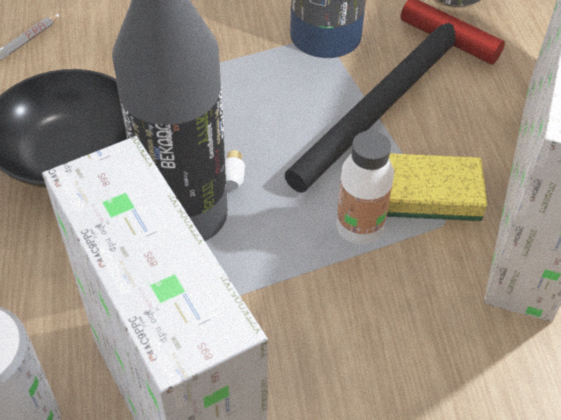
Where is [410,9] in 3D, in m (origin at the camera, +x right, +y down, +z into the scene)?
(0.136, -0.211, 0.904)

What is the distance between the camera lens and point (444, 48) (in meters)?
0.875

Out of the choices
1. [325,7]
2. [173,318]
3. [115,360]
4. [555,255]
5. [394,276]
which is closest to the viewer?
[173,318]

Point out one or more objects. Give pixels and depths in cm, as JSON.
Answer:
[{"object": "box", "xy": [156, 292], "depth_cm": 46.7}, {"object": "bottle", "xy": [365, 189], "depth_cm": 68.6}]

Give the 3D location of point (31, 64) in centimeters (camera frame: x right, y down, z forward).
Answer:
(-25.3, -14.9, 87.8)

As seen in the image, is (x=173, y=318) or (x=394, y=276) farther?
(x=394, y=276)

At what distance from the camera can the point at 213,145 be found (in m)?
0.663

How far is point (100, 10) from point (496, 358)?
55.6cm

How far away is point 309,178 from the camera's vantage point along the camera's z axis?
0.763 meters

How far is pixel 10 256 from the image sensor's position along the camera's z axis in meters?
0.730

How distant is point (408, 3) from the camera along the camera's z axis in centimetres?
90.6

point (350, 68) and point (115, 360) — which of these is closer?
point (115, 360)

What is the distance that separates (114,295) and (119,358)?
9.8cm

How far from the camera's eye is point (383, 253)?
2.421 feet

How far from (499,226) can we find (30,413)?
0.421 m

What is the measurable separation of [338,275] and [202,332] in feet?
0.939

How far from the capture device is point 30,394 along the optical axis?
1.849ft

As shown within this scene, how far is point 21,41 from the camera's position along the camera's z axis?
88.8 cm
